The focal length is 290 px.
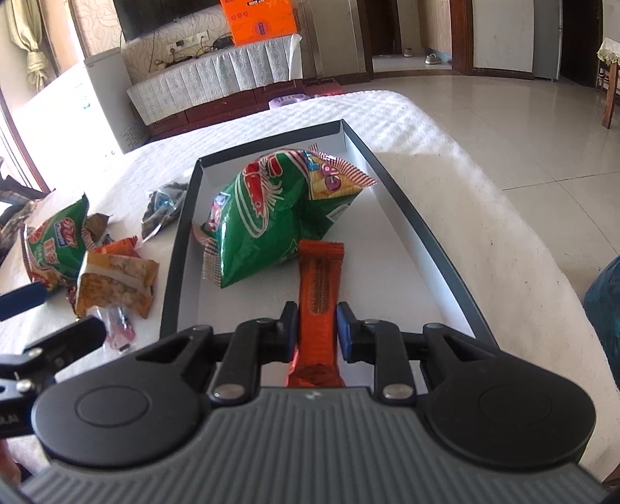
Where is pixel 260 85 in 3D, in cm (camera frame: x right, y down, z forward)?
(-35.4, -98.0, 165.0)

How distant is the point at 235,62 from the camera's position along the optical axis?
4.924 ft

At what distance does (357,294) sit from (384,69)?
8.764 feet

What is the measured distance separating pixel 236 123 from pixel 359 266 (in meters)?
0.389

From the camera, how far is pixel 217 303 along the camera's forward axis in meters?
0.203

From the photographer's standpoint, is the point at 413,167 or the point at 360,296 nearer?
the point at 360,296

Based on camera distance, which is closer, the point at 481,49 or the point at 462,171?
the point at 462,171

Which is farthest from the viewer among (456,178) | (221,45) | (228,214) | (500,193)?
(221,45)

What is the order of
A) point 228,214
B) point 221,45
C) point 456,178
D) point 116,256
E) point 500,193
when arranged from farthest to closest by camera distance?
point 221,45 → point 456,178 → point 500,193 → point 116,256 → point 228,214

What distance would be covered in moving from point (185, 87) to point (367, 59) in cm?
136.4

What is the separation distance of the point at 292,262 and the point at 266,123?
0.314 meters

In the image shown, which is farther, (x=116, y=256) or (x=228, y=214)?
(x=116, y=256)

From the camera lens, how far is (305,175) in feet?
0.603

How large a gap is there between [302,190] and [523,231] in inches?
7.28

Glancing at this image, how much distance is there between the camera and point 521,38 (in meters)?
1.680

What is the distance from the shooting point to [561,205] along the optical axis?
2.621ft

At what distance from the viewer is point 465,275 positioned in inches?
7.16

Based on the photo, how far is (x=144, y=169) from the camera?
1.384ft

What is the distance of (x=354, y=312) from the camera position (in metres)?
0.181

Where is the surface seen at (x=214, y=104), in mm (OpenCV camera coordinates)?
(-676, -896, 1697)

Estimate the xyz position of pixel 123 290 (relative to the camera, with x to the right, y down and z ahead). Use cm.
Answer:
(-16.0, 4.4, 19.8)

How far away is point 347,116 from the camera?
408 millimetres

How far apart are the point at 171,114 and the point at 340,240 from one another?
6.511 ft
